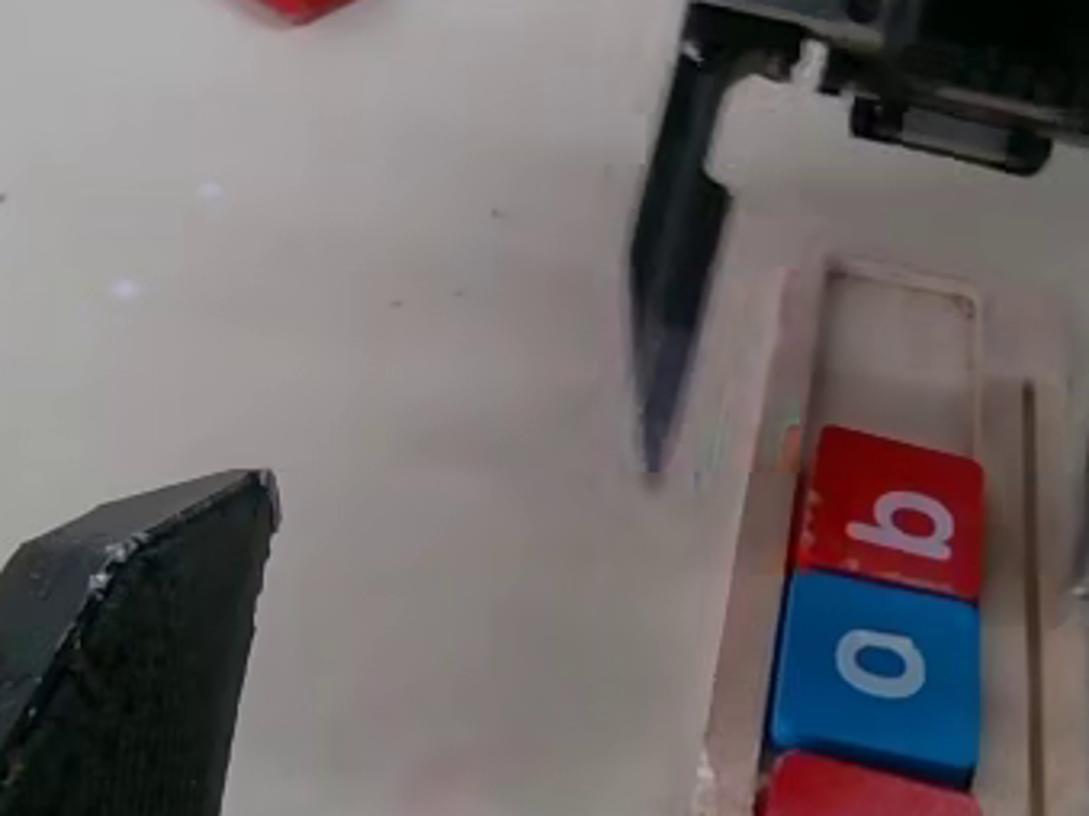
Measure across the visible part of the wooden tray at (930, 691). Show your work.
Actual size ≈ 5.8 cm
Opposite edges: (719, 655), (1086, 718)
Size in the image = √((1086 − 719)² + (718 − 655)²) = 372 px
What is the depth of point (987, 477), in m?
0.23
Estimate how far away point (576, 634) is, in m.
0.20
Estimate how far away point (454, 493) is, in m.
0.22
